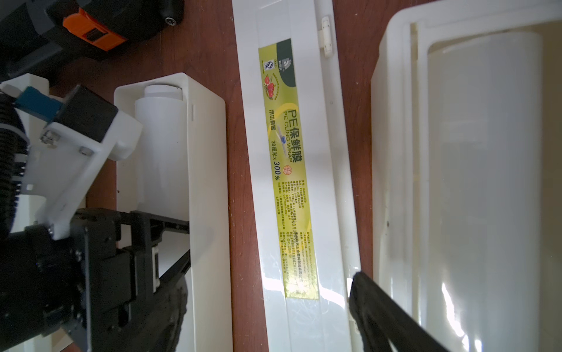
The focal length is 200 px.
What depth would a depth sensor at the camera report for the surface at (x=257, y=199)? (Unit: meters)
0.18m
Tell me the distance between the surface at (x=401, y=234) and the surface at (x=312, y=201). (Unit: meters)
0.07m
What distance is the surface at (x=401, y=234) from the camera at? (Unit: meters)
0.11m
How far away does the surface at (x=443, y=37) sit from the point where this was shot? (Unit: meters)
0.10m
